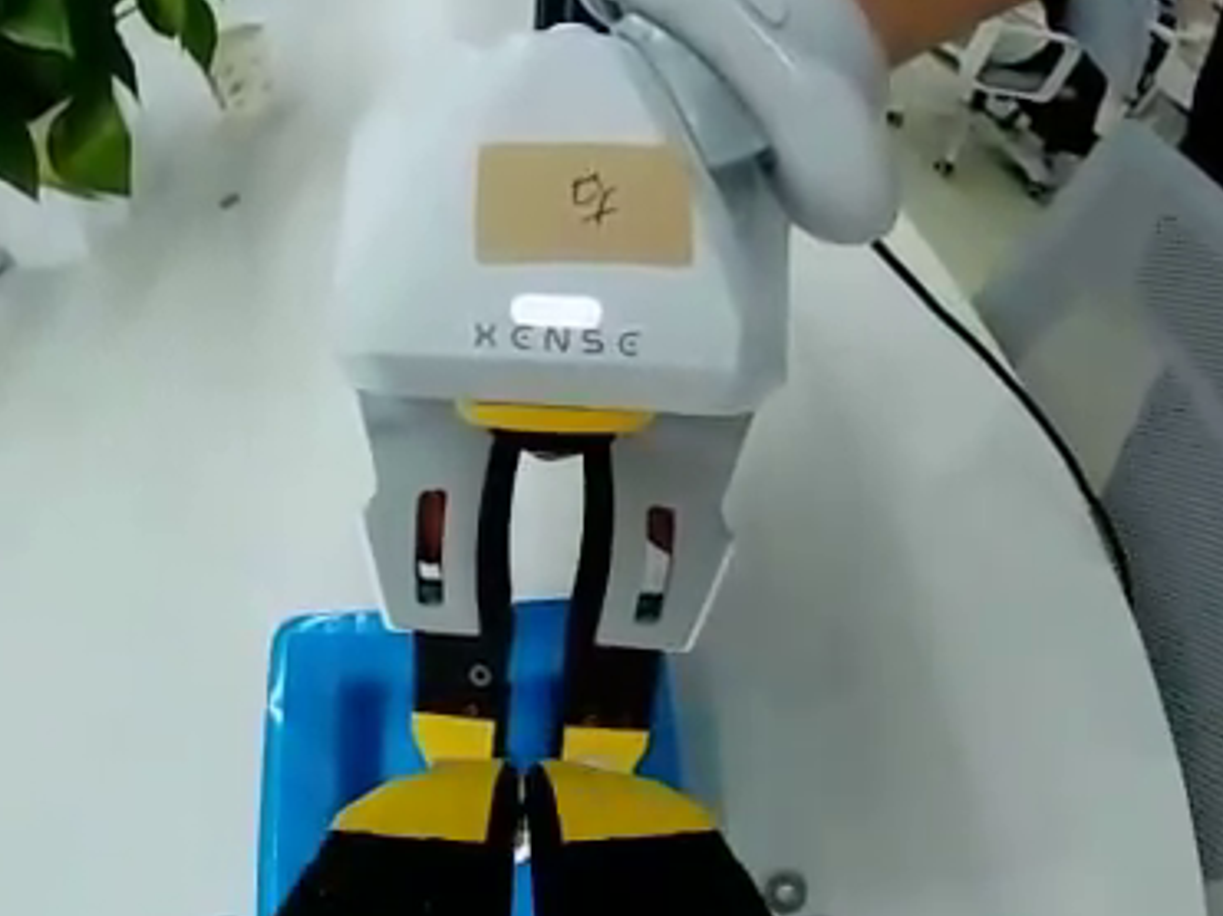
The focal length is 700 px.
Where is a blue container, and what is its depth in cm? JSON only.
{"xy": [341, 739], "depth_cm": 22.9}
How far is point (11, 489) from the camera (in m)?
0.320
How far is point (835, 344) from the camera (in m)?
0.342
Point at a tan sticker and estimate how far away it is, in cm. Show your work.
Position in the image: (552, 199)
Endpoints: (479, 202), (690, 206)
Apparent size = √((690 - 479)² + (206 - 202)²) = 211 px
Actual size ≈ 2.7 cm
Depth = focal length · actual size / apparent size = 700 · 2.7 / 211 = 9.0 cm
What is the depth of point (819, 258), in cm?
38.6
